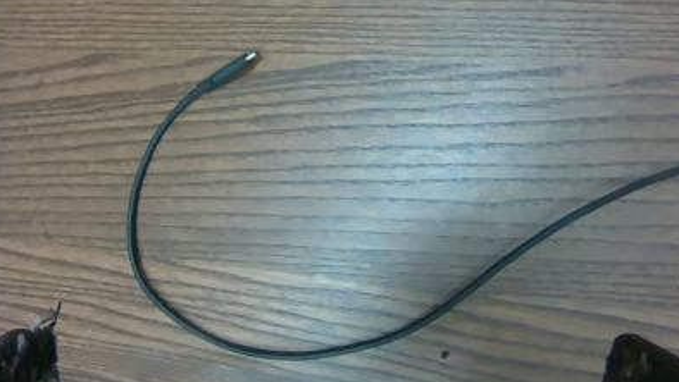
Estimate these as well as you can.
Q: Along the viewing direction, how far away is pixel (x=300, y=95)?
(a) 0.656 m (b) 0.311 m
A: b
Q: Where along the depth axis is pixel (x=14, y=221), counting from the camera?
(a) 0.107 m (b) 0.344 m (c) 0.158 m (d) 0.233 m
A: b
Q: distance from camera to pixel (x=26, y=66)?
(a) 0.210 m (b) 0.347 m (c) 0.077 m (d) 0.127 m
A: b
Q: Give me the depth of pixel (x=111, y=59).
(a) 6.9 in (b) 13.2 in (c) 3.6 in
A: b
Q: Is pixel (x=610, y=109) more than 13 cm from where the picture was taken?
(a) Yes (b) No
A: a
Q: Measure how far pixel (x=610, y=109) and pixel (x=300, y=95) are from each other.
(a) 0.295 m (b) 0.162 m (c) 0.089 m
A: b
